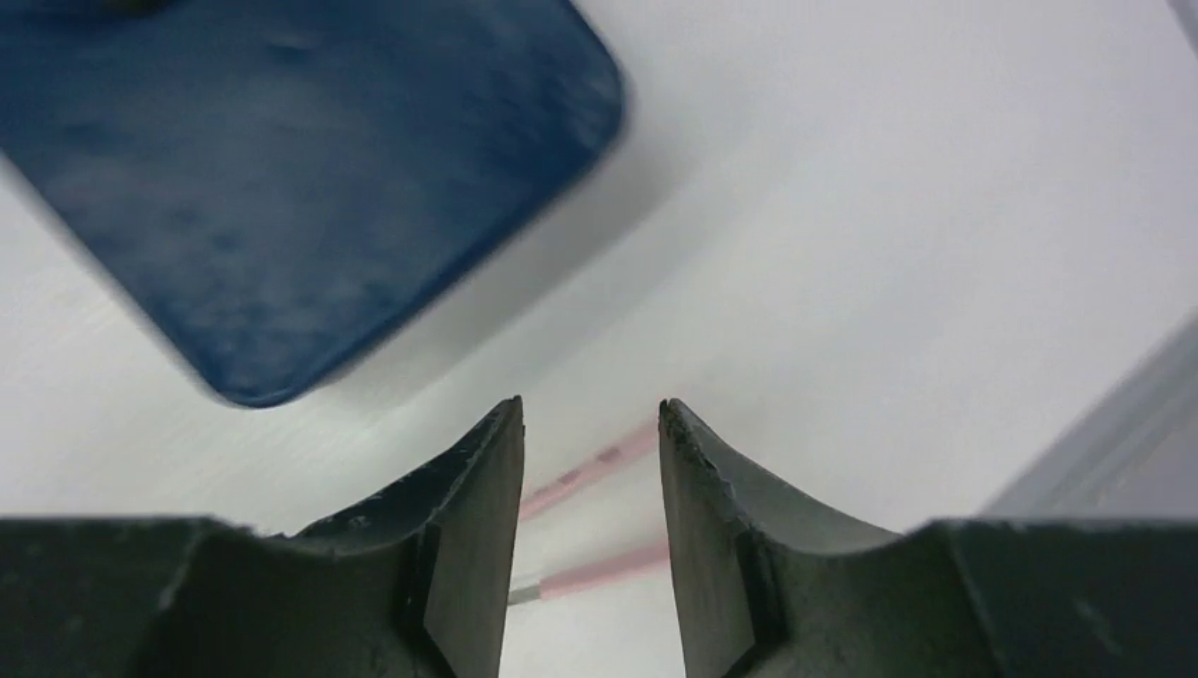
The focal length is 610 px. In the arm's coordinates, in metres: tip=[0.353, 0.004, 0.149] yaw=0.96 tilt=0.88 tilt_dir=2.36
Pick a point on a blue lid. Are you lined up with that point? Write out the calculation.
Blue lid: at (288, 154)
Going straight down, the gripper lands at: (533, 369)
Offset right in the image ~ -0.089 m
Offset up in the image ~ 0.079 m
Image right, in the arm's axes = (cos(yaw), sin(yaw)) = (cos(0.96), sin(0.96)) = (0.574, 0.819)
Image up, in the arm's axes = (-sin(yaw), cos(yaw)) = (-0.819, 0.574)
Move = offset right * image right + offset up * image up = -0.089 * (0.574, 0.819) + 0.079 * (-0.819, 0.574) = (-0.116, -0.028) m
Target = tip + move = (0.353, 0.004) + (-0.116, -0.028) = (0.237, -0.024) m
Length of the move = sqrt((-0.116)**2 + (-0.028)**2) = 0.119 m
Lined up (within 0.02 m)? 0.119 >= 0.02, so no
